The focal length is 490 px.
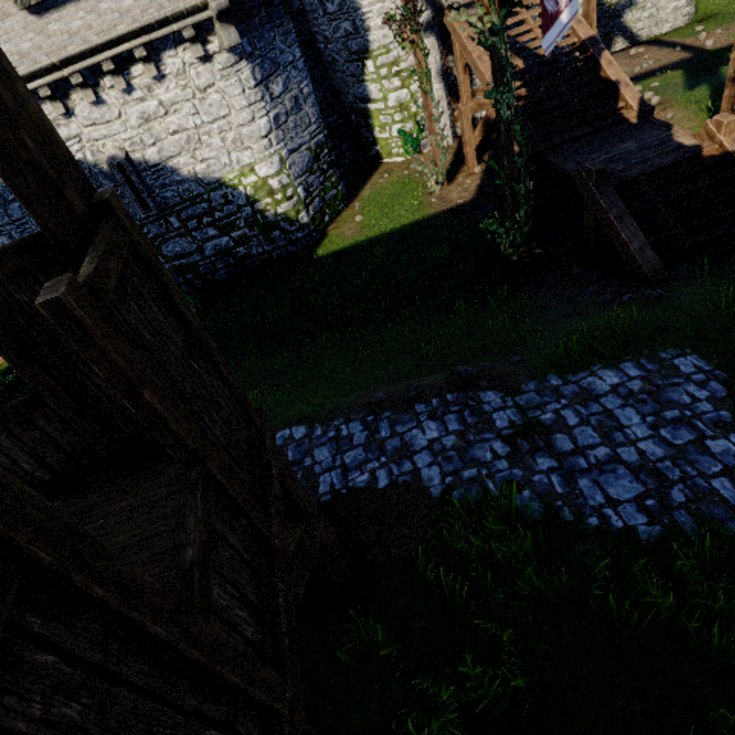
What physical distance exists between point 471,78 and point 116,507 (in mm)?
21109

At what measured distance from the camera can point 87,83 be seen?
1290 centimetres

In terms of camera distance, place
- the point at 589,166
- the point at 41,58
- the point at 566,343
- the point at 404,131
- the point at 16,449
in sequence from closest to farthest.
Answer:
the point at 16,449 → the point at 566,343 → the point at 589,166 → the point at 41,58 → the point at 404,131

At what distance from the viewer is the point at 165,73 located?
1332 centimetres

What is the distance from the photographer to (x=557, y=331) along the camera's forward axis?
391 inches

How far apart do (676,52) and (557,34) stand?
532 inches

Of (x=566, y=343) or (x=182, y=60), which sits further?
(x=182, y=60)

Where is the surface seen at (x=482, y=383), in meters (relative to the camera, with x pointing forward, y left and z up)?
(8.05, -1.81, -0.21)

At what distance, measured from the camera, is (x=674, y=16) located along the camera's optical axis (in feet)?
69.8

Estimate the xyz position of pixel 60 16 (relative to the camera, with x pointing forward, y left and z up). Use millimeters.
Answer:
(11447, 8119, 9293)

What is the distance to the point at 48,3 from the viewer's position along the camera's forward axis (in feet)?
36.8

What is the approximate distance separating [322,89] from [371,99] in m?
2.13

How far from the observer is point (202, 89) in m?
13.8

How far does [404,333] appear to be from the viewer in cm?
1292

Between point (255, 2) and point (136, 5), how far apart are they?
3.60 m

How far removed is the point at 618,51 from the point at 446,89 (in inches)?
361

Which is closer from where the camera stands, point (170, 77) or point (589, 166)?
point (589, 166)

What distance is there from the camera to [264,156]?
15641mm

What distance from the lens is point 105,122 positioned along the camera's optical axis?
13.8 m

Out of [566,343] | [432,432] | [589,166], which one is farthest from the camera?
[589,166]

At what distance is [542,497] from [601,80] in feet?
44.7

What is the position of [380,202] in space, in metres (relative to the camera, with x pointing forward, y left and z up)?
(19.13, -0.47, 6.71)

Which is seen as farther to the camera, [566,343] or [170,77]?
[170,77]
